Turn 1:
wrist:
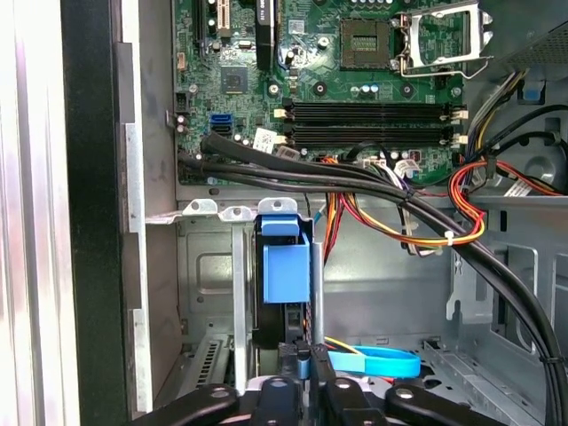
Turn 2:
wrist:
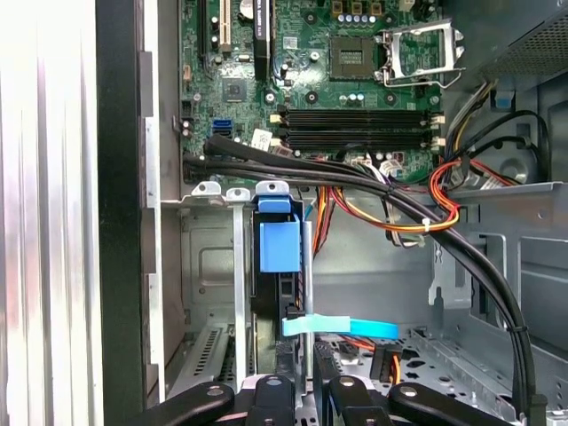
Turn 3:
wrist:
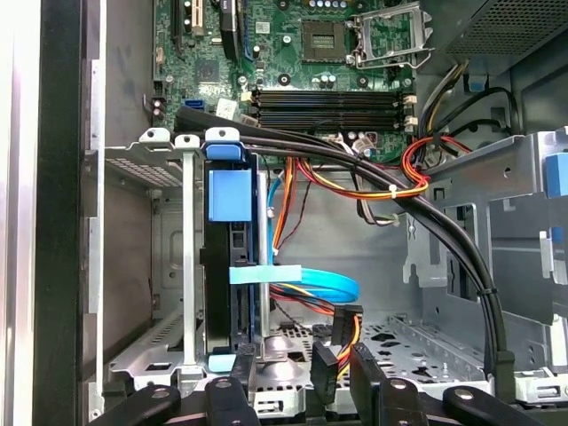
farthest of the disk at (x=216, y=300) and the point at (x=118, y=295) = The point at (x=118, y=295)
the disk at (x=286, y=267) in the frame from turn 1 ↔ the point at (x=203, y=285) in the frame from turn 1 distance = 17.2 centimeters
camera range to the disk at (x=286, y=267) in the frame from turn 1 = 15.9 centimeters
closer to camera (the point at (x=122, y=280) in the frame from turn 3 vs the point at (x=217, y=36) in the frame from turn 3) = The point at (x=122, y=280) in the frame from turn 3
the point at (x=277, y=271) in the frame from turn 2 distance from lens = 18.4 centimeters
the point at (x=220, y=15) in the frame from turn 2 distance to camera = 31.1 centimeters
